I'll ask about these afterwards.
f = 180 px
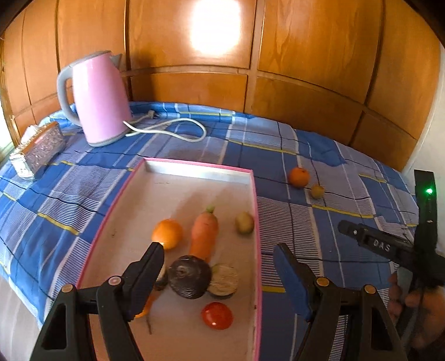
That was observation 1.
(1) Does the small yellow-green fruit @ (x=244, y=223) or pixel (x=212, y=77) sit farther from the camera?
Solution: pixel (x=212, y=77)
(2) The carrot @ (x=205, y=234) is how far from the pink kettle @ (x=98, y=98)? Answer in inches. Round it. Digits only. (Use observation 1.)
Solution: 15
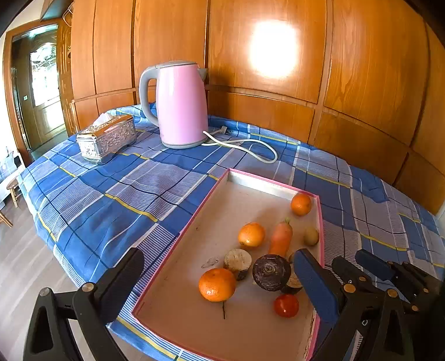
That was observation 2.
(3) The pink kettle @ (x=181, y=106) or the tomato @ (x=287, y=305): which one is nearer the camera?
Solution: tomato
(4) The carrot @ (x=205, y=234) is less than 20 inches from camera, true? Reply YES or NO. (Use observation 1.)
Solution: YES.
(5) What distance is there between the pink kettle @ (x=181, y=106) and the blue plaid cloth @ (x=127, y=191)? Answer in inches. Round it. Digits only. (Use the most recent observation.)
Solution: 10
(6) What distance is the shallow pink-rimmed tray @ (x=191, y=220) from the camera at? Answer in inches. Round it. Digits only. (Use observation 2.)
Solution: 9
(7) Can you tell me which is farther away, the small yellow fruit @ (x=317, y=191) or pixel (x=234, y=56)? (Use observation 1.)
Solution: pixel (x=234, y=56)
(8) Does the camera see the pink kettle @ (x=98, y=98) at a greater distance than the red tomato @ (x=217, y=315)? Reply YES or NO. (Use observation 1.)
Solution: YES.
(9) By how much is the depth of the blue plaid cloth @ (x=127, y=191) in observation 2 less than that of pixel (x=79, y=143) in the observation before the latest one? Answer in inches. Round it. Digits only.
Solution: 3
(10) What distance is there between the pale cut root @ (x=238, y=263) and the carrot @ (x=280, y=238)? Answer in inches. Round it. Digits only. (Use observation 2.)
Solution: 3
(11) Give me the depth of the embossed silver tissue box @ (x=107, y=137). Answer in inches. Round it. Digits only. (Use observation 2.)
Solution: 17
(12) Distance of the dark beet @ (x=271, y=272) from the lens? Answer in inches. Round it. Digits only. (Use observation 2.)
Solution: 7
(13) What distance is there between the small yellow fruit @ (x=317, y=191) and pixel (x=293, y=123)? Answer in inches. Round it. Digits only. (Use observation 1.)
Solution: 12
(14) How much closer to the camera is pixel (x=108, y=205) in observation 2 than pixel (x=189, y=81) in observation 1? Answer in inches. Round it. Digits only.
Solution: 7
